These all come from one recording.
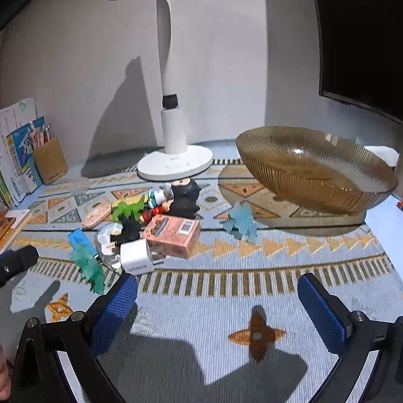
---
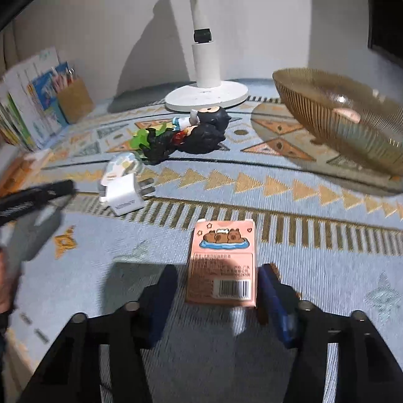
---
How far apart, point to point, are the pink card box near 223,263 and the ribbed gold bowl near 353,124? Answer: 5.8 inches
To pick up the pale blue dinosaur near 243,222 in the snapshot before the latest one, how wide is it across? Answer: 1.4 inches
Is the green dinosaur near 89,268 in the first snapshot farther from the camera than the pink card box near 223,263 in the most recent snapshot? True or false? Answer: true
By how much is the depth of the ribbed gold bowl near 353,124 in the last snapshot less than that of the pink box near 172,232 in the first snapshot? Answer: 3.5 inches
